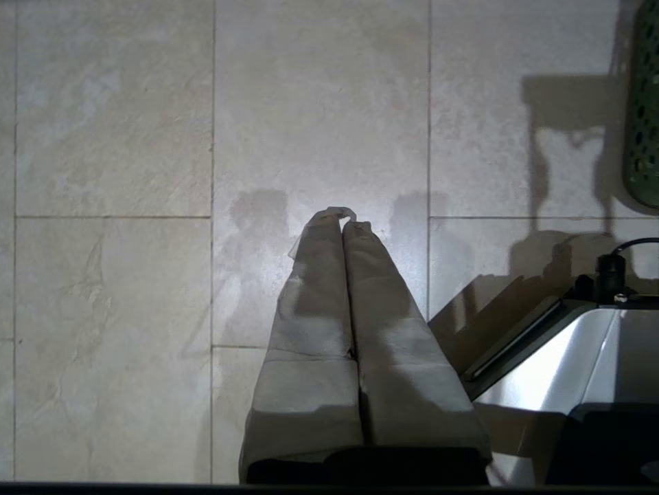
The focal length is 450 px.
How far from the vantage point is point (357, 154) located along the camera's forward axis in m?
0.694

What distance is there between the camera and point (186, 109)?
0.696 m

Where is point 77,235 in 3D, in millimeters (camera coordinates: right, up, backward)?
(-412, 20, -700)

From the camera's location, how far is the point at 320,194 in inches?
27.34

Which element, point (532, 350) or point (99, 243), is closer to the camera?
point (532, 350)

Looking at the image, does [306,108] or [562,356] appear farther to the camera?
[306,108]

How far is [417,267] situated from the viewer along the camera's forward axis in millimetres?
692

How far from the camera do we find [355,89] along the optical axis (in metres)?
0.693

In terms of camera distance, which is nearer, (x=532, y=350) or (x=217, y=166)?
(x=532, y=350)

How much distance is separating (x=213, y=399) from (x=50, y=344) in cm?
29.1

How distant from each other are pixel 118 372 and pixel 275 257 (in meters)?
0.323

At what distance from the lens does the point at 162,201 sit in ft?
2.286

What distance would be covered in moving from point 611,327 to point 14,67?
35.60 inches

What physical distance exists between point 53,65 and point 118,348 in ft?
1.553

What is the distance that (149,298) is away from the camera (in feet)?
2.292

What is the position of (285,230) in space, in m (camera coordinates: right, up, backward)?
(-0.070, 0.027, -0.695)

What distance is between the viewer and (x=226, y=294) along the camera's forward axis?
0.697m
